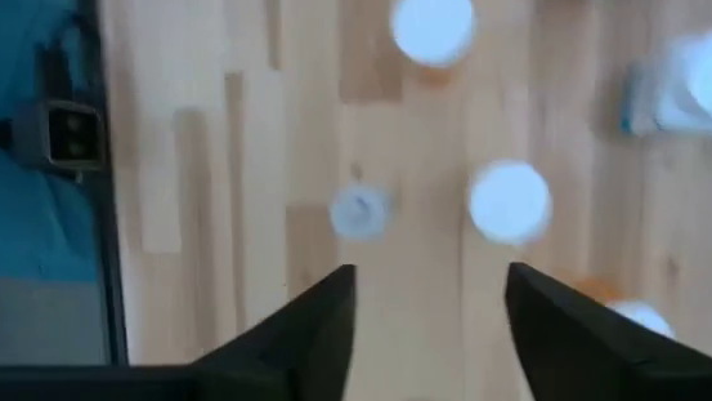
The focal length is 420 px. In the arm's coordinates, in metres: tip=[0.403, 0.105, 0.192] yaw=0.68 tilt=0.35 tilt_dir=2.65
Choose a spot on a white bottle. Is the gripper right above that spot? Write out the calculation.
White bottle: at (704, 87)
Spot straight below the gripper: (448, 226)
Error right in the picture ≈ 0.123 m
Error up in the picture ≈ 0.076 m
Picture right, in the arm's axes = (cos(yaw), sin(yaw)) = (cos(0.68), sin(0.68)) = (0.778, 0.629)
Picture up, in the arm's axes = (-sin(yaw), cos(yaw)) = (-0.629, 0.778)
Move = error right * picture right + error up * picture up = 0.123 * (0.778, 0.629) + 0.076 * (-0.629, 0.778) = (0.048, 0.136) m
Goal = tip + move = (0.403, 0.105) + (0.048, 0.136) = (0.451, 0.241) m
Distance to move = sqrt(0.048^2 + 0.136^2) = 0.144 m
Lined up (within 0.02 m)? 0.144 >= 0.02, so no
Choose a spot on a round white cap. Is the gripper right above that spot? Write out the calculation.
Round white cap: at (361, 208)
Spot straight below the gripper: (448, 226)
Error right in the picture ≈ -0.065 m
Error up in the picture ≈ 0.012 m
Picture right, in the arm's axes = (cos(yaw), sin(yaw)) = (cos(0.68), sin(0.68)) = (0.778, 0.629)
Picture up, in the arm's axes = (-sin(yaw), cos(yaw)) = (-0.629, 0.778)
Move = error right * picture right + error up * picture up = -0.065 * (0.778, 0.629) + 0.012 * (-0.629, 0.778) = (-0.058, -0.032) m
Goal = tip + move = (0.403, 0.105) + (-0.058, -0.032) = (0.345, 0.073) m
Distance to move = sqrt((-0.058)^2 + (-0.032)^2) = 0.066 m
Lined up (within 0.02 m)? 0.066 >= 0.02, so no
